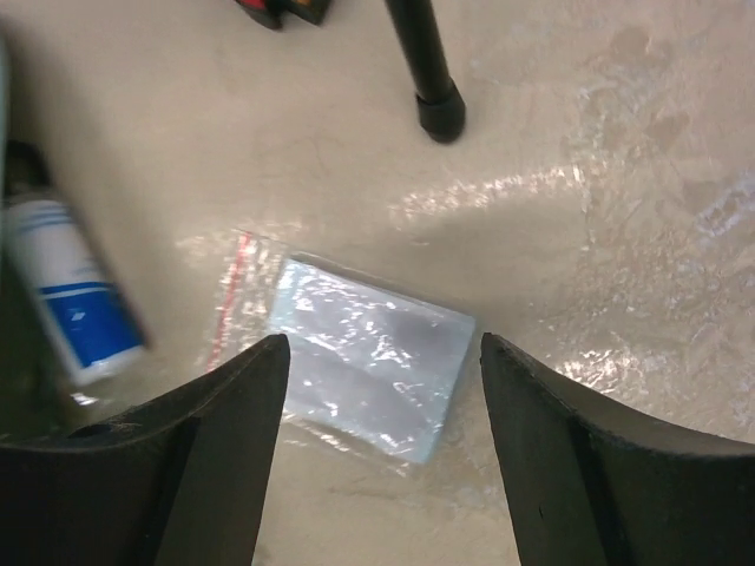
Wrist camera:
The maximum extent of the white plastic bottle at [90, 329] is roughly 4.0 inches.
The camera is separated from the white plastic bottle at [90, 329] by 7.9 inches.
